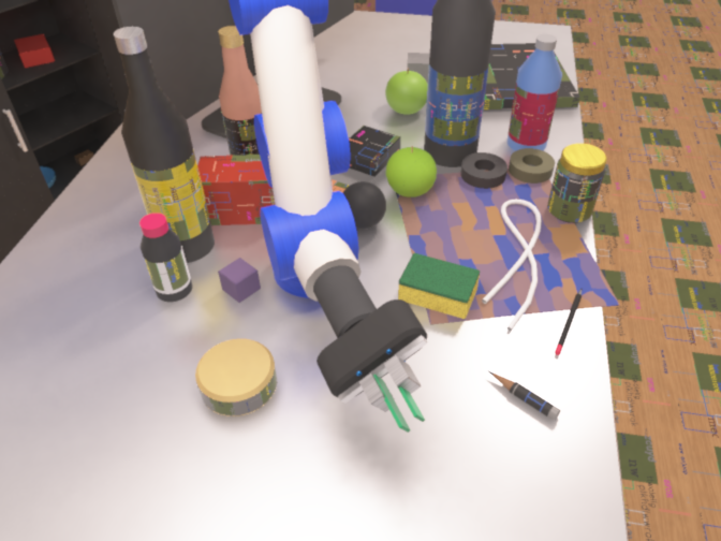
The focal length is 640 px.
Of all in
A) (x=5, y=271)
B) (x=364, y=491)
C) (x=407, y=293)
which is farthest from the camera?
(x=5, y=271)

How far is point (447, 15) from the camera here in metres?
0.860

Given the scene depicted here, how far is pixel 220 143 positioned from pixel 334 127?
449 millimetres

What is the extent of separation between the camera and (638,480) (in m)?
1.613

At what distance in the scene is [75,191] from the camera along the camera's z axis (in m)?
0.984

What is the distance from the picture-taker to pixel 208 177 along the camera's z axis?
2.869 ft

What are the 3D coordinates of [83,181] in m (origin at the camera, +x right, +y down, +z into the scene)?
(-0.430, -0.137, 1.002)

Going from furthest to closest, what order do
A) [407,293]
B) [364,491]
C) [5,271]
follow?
1. [5,271]
2. [407,293]
3. [364,491]

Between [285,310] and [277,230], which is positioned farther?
[285,310]

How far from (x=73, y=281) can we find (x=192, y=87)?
1.074 ft

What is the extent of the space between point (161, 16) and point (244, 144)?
7.76 inches

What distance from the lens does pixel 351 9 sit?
1.228 m

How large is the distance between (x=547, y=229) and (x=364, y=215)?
10.42 inches

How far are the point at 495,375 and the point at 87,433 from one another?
0.442 metres

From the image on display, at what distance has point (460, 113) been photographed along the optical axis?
3.111 feet

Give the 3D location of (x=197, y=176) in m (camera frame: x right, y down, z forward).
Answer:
(-0.205, -0.118, 0.809)

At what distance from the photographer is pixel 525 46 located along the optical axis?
1.278 metres

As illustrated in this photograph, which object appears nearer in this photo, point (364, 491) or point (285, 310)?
point (364, 491)

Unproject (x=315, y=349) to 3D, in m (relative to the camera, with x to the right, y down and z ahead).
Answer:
(-0.052, 0.093, 0.754)

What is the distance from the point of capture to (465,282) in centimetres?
77.9

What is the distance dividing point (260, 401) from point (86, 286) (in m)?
0.314

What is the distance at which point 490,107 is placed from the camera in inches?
44.87
